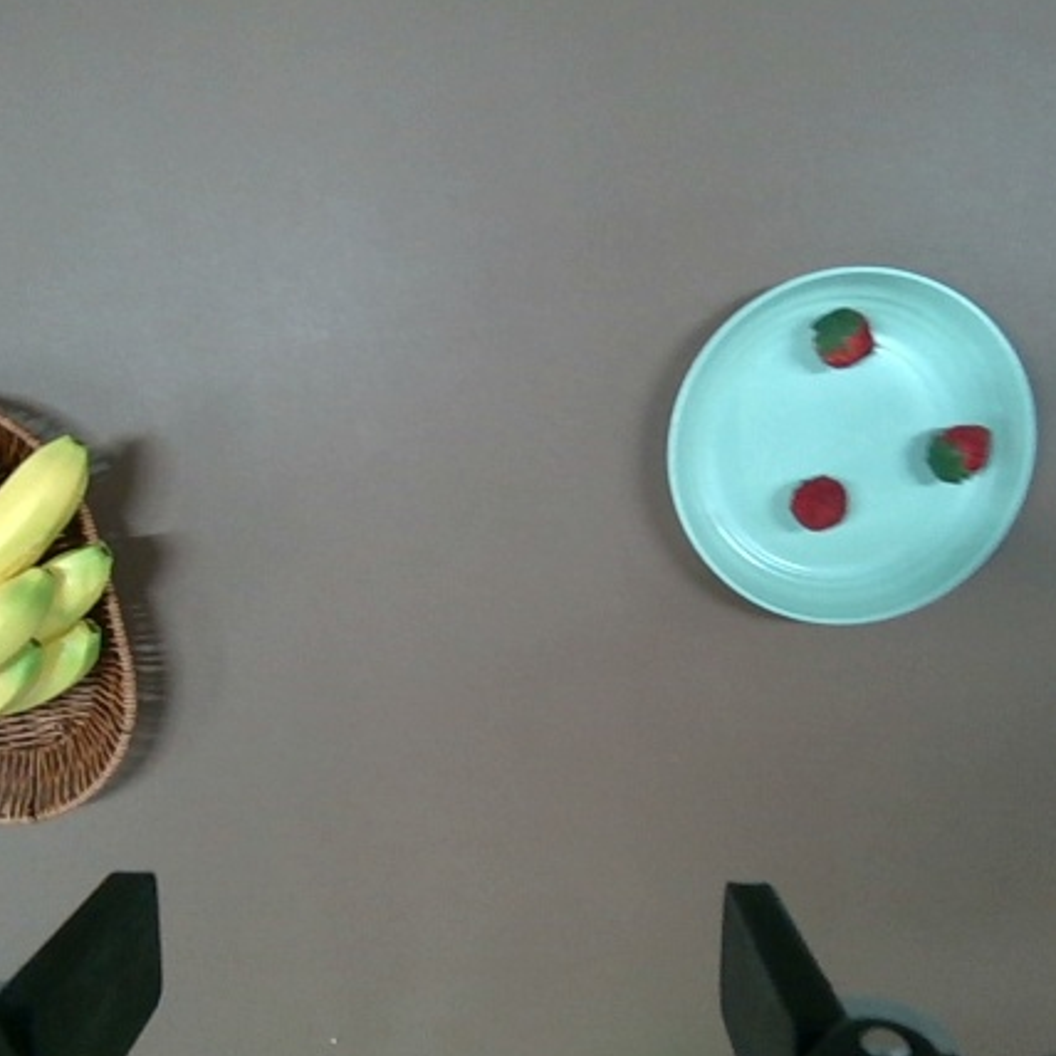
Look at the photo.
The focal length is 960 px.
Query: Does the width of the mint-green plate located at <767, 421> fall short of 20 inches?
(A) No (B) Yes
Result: (B) Yes
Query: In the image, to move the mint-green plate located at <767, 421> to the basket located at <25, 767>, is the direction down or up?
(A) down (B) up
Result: (A) down
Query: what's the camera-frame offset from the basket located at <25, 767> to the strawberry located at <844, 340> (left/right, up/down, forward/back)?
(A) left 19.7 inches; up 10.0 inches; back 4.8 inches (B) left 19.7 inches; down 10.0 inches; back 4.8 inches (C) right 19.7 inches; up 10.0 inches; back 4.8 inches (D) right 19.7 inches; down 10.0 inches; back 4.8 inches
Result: (C) right 19.7 inches; up 10.0 inches; back 4.8 inches
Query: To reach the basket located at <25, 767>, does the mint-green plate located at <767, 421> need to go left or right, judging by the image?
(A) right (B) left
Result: (B) left
